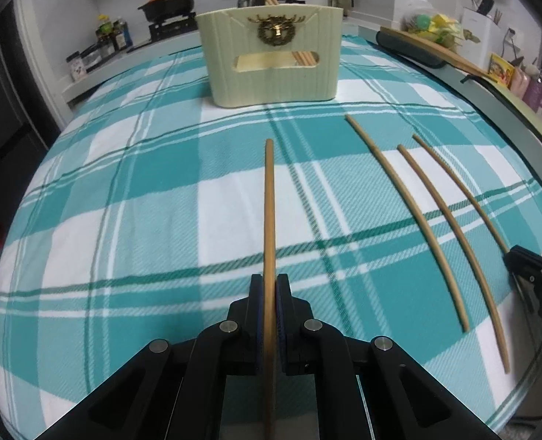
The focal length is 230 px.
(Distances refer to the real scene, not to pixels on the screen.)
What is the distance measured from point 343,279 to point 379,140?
0.153 meters

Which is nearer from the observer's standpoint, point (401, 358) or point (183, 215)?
point (401, 358)

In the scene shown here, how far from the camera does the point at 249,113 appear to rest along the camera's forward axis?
0.765ft

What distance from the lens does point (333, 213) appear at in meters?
0.154

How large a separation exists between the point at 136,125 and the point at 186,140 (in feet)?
0.375

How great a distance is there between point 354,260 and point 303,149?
108 millimetres

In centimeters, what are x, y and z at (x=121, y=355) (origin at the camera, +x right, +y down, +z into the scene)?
(-9.2, 8.4, 10.0)

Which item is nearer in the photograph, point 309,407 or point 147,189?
point 309,407

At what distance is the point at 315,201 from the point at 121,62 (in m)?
0.728

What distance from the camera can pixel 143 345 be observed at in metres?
0.105

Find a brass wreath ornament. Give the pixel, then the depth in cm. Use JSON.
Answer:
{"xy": [276, 33], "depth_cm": 17.2}

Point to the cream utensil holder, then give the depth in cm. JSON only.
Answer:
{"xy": [272, 75], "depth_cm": 21.7}

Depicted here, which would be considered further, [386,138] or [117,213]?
[386,138]

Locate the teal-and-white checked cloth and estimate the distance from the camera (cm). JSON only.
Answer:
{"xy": [121, 219], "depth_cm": 16.0}

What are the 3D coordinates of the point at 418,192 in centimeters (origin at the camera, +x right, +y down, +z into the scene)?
(12.4, -2.4, 16.2)

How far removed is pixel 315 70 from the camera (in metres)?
0.214

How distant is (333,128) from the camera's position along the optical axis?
212mm

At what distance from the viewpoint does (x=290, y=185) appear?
6.67 inches

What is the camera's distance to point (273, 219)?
0.152 meters

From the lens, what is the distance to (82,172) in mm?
207
